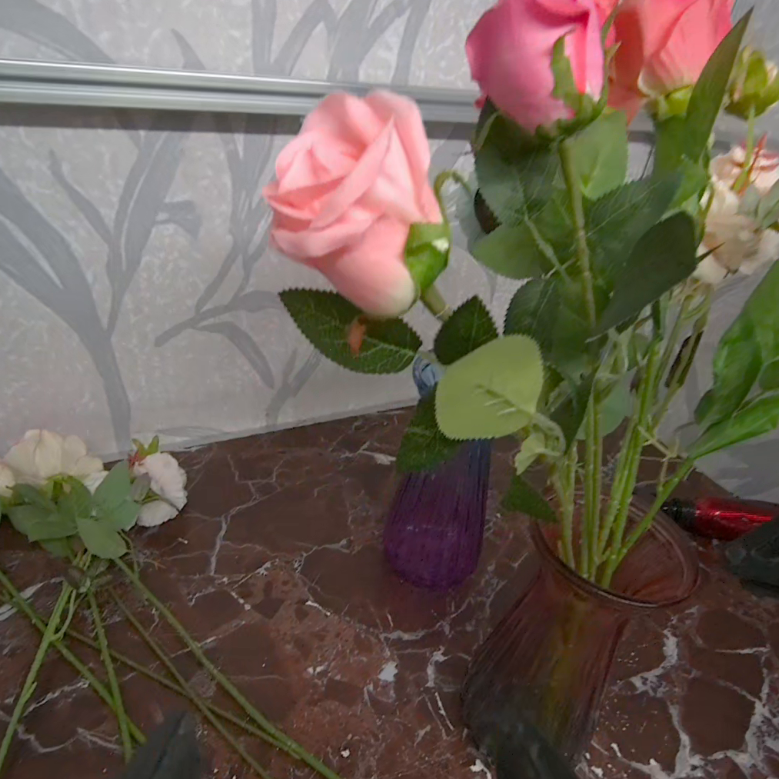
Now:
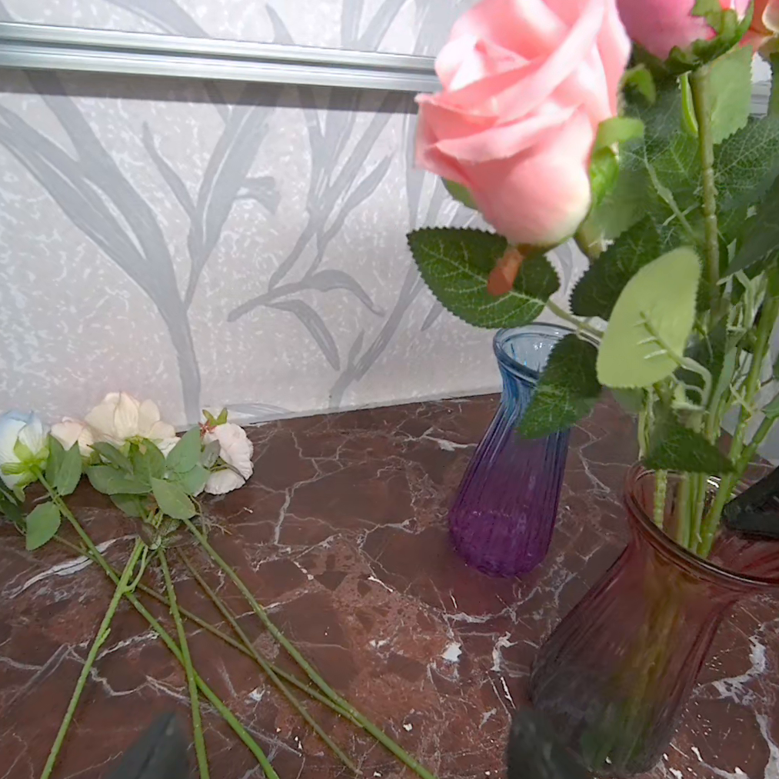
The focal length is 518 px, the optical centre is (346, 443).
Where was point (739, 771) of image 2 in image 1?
[653, 762]
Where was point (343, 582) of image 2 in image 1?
[280, 609]
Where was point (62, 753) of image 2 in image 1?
out of view
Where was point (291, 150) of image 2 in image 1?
[209, 174]
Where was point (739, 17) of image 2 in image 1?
[595, 98]
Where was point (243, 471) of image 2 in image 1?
[176, 502]
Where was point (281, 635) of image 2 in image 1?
[217, 671]
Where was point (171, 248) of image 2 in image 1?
[88, 276]
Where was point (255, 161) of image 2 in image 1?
[172, 186]
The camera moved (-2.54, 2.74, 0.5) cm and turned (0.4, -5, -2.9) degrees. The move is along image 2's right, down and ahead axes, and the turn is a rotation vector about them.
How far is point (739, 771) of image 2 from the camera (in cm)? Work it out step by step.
In image 1: (653, 762)
Lens distortion: small, but non-square pixels can throw off triangulation
Depth by eye ~ 40.2 cm
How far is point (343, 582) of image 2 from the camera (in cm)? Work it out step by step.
In image 1: (280, 609)
Lens distortion: small, but non-square pixels can throw off triangulation
Depth by eye ~ 51.7 cm
